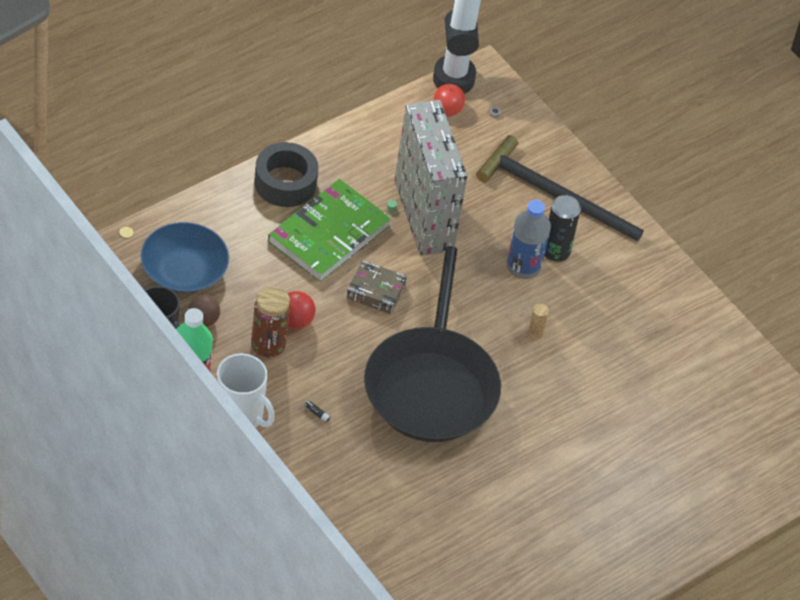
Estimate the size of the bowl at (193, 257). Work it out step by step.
Real span ≈ 15.5 cm
Opposite edges: (141, 257), (228, 257)
Span in the image = 228 - 141 = 87 px
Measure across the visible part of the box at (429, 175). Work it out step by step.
Real span ≈ 27.0 cm
Opposite edges: (406, 106), (454, 246)
Span in the image = √((454 - 406)² + (246 - 106)²) = 148 px
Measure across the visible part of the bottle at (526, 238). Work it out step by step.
Real span ≈ 6.2 cm
Opposite edges: (512, 235), (546, 243)
Span in the image = √((546 - 512)² + (243 - 235)²) = 35 px
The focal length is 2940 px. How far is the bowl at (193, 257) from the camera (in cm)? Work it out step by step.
Depth = focal length · real span / span in the image = 2940 · 15.5 / 87 = 523.8 cm
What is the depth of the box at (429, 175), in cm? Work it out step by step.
Depth = focal length · real span / span in the image = 2940 · 27.0 / 148 = 536.4 cm
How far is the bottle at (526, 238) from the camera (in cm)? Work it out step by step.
Depth = focal length · real span / span in the image = 2940 · 6.2 / 35 = 520.8 cm
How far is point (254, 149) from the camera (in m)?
6.549
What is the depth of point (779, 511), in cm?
505.2
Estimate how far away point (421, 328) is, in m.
5.161
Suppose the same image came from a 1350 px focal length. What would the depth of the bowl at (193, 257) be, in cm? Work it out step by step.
Depth = focal length · real span / span in the image = 1350 · 15.5 / 87 = 240.5 cm
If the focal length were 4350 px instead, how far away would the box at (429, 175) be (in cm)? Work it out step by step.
Depth = focal length · real span / span in the image = 4350 · 27.0 / 148 = 793.6 cm
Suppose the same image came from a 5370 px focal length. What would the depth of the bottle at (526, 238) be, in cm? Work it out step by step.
Depth = focal length · real span / span in the image = 5370 · 6.2 / 35 = 951.3 cm
